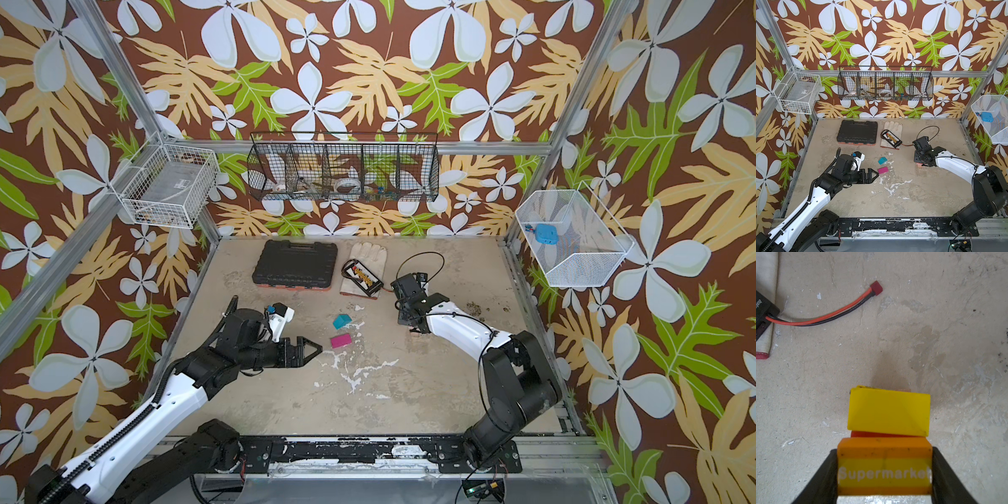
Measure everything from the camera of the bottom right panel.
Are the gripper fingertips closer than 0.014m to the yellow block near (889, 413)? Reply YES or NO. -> NO
